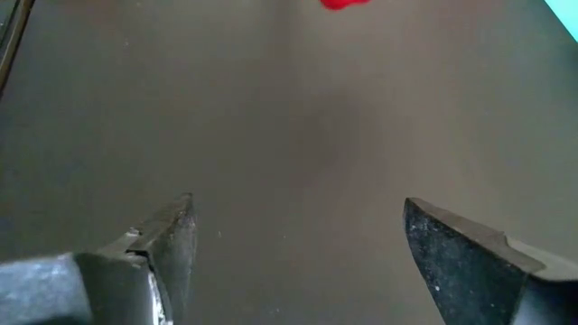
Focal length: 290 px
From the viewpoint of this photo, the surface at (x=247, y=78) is 26.8cm away.
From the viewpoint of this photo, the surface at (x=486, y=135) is 21.7cm away.
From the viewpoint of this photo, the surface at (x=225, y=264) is 20.4cm away.
